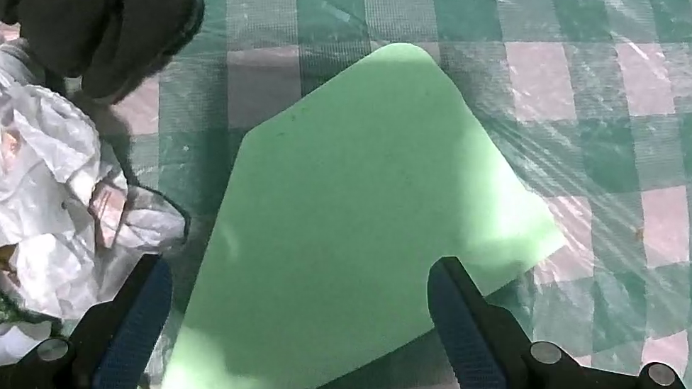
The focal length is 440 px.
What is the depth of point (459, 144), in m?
0.165
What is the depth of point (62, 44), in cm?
14.4
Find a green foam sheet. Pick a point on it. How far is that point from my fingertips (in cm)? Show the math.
Where the fingertips would meet: pixel (303, 273), depth ≈ 12.9 cm
Green foam sheet: pixel (359, 219), depth ≈ 16.3 cm
Forward = object depth - fingertip depth = 16.3 - 12.9 = 3.4 cm
Right of the fingertips ≈ 2.1 cm
Down from the fingertips ≈ -1.2 cm
Straight-line distance = sqrt(forward^2 + right^2 + down^2) = sqrt(3.4^2 + 2.1^2 + (-1.2)^2) = 4.2 cm
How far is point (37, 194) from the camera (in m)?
0.128
